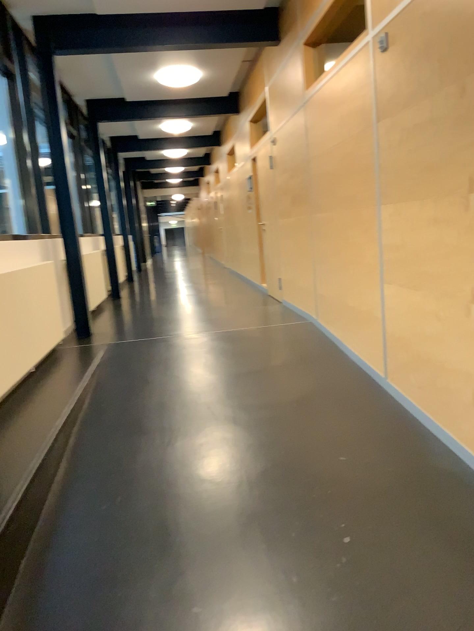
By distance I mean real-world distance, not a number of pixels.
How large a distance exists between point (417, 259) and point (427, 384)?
0.70 meters

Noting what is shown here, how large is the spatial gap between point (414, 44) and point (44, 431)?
2806 mm

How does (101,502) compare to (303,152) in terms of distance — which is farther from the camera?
(303,152)

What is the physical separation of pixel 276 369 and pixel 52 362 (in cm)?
183

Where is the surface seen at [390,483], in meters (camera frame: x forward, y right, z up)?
(2.46, 0.72, -0.82)

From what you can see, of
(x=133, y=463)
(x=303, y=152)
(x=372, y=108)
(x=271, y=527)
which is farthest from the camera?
(x=303, y=152)

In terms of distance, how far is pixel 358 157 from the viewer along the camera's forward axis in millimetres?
3564

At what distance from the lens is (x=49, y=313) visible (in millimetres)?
4531

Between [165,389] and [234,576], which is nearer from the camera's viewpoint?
[234,576]

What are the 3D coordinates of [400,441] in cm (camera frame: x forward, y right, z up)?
(284, 89, -72)

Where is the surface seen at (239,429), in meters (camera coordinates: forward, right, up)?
(3.13, 0.02, -0.72)

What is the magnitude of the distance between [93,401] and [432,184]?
2.56 m

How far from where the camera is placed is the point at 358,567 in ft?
6.36

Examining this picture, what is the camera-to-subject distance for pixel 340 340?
14.0 ft

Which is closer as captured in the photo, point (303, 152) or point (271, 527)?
point (271, 527)

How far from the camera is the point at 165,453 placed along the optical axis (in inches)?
114

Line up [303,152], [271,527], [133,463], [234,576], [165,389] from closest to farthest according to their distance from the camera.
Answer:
[234,576] → [271,527] → [133,463] → [165,389] → [303,152]

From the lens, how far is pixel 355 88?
3.49m

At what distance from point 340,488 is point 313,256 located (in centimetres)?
261

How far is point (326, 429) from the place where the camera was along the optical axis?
3.05 metres

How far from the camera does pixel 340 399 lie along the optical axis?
11.4 feet

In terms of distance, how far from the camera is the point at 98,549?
214 centimetres

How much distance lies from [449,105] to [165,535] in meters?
2.30
